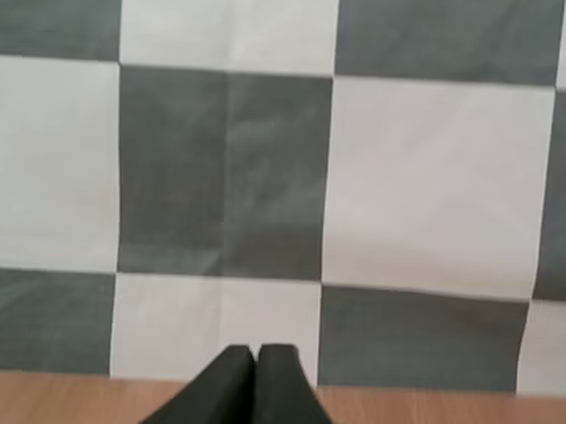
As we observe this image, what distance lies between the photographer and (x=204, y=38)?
0.443 metres

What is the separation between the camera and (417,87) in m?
0.429

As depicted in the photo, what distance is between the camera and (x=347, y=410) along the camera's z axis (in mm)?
444

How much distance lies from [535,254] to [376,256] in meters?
0.117

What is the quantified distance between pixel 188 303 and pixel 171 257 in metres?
0.037

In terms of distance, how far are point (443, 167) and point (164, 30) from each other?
0.735ft

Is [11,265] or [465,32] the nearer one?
[465,32]

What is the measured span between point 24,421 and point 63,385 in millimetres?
44

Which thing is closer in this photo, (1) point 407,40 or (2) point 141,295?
(1) point 407,40

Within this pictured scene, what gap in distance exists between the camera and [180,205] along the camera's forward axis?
46.5 centimetres

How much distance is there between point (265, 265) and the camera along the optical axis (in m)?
0.467

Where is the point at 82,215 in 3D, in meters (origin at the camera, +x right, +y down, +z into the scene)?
(-0.149, 0.002, 0.469)

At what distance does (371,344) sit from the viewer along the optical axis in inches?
18.42

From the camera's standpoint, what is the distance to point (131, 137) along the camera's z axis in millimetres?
458

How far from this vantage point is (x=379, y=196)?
0.446 m

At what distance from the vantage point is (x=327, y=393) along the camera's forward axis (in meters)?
0.466

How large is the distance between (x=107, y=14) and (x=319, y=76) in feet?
0.517

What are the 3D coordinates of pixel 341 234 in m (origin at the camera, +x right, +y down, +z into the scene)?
(0.044, 0.016, 0.456)

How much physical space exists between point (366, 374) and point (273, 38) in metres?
0.263

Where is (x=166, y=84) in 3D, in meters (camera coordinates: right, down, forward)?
(-0.084, -0.093, 0.450)

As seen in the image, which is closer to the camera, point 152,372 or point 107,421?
point 107,421
